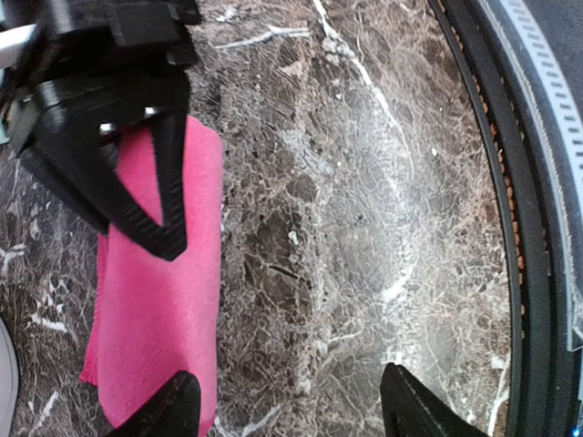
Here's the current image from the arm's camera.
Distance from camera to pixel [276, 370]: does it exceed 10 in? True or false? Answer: false
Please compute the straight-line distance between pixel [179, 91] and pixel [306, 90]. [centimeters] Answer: 9.8 cm
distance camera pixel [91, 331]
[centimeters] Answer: 16.9 cm
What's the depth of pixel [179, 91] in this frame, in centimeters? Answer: 11.8 cm
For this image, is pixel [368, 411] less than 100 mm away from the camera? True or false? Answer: false
